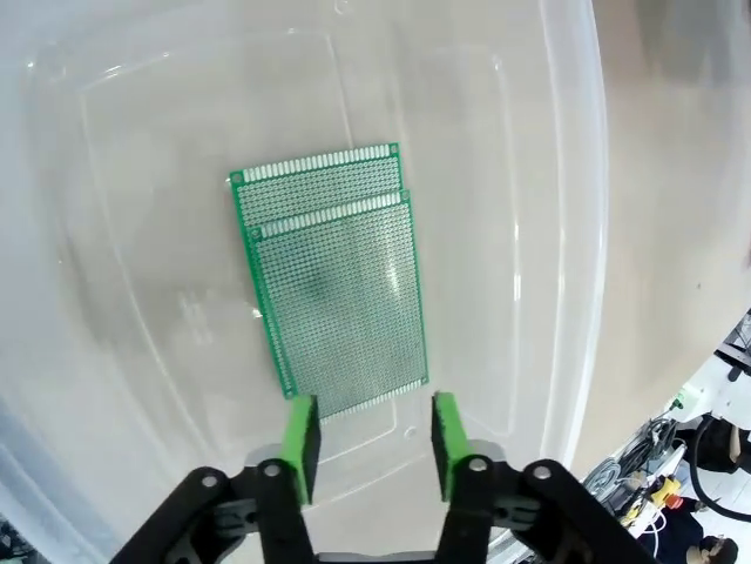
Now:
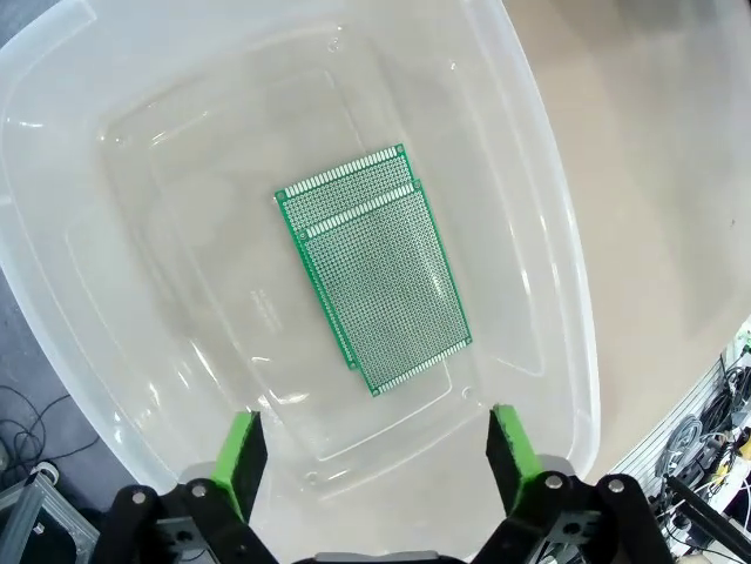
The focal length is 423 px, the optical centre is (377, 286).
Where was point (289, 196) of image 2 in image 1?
[247, 181]
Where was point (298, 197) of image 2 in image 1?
[258, 185]
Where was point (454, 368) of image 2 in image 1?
[402, 407]
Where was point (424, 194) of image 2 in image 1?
[410, 208]
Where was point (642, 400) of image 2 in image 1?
[579, 450]
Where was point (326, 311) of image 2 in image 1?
[269, 330]
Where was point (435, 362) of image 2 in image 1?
[384, 400]
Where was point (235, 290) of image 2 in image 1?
[160, 288]
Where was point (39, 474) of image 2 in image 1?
out of view
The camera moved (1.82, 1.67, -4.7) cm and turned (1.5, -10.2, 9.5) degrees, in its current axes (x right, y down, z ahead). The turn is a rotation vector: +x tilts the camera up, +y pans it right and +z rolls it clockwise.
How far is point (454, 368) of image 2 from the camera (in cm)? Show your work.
Same point in image 1: (402, 407)
Lens distortion: small
Corrected for the turn = (402, 407) rotated by (-1.5, 10.2, -9.5) degrees = (501, 411)
Parallax in x = 501 - 454 = 47 px
Pixels from centre = 501 - 377 = 124 px
Depth = (focal length × move right - pixels from centre × move ahead) / parallax = (423 × 1.82 - 124 × (-4.7)) / 47 = (769.86 - (-582.8)) / 47 = 1352.66 / 47 = 28.8 cm
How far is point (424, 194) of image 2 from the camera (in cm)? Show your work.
Same point in image 1: (410, 208)
Lens distortion: small
Corrected for the turn = (410, 208) rotated by (-1.5, 10.2, -9.5) degrees = (474, 207)
Parallax in x = 474 - 424 = 50 px
Pixels from centre = 474 - 377 = 97 px
Depth = (focal length × move right - pixels from centre × move ahead) / parallax = (423 × 1.82 - 97 × (-4.7)) / 50 = (769.86 - (-455.9)) / 50 = 1225.76 / 50 = 24.5 cm
